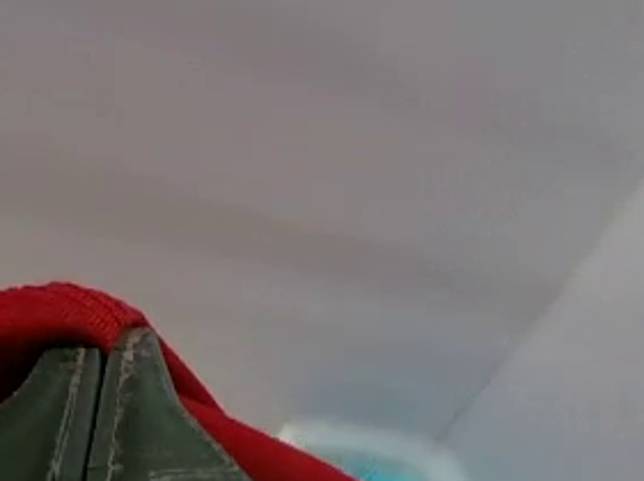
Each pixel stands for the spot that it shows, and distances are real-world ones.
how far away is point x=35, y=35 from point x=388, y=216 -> 0.414 meters
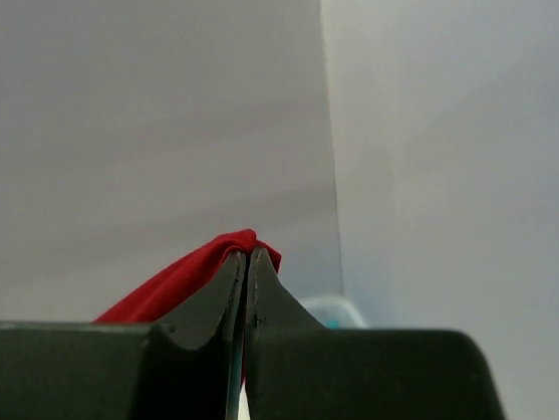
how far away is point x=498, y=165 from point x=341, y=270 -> 0.553 meters
